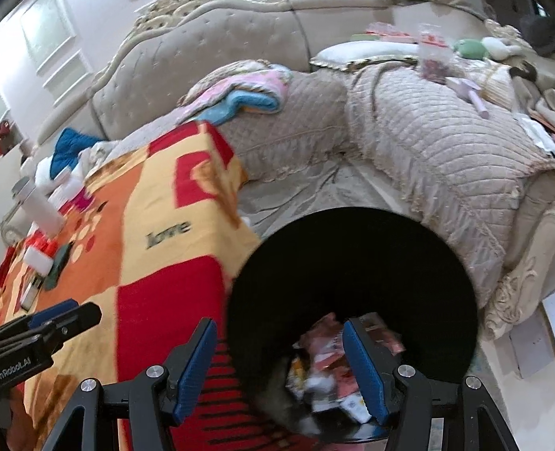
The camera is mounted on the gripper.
Operator: Find the depth of the spot at (x=347, y=227). Reply in plain English.
Robot: About 234 millimeters.
Operator: distance from camera to the spot at (x=301, y=308)? Reply in plain English.
Robot: 295 millimeters, roughly.
Operator: Estimate depth: the spot at (x=301, y=405). Reply in plain English.
Robot: Looks like 245 millimeters.
Operator: Not the pixel distance, the real one: how far is the spot at (x=172, y=317) from the spot at (x=301, y=308)? Reply in plain English.
Robot: Roughly 173 millimeters.
Operator: quick check: the spot at (x=349, y=246) or the spot at (x=244, y=297) closer to cam? Reply in plain English.
Robot: The spot at (x=244, y=297) is closer.
